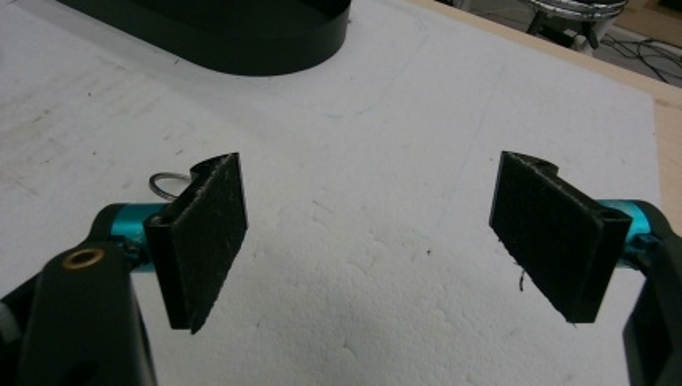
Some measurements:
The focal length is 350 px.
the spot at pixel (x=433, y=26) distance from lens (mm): 326
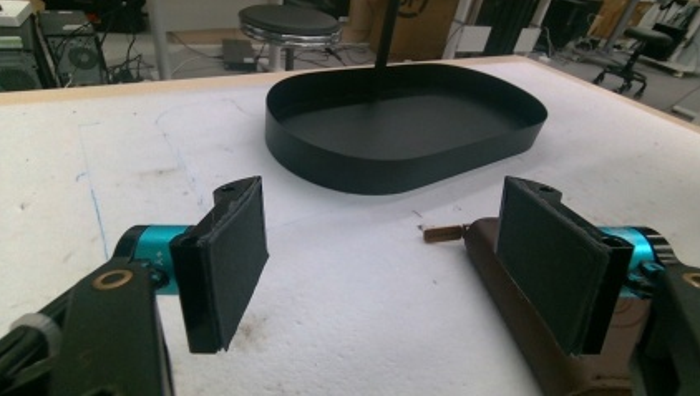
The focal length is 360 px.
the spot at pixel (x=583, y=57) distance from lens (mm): 3362
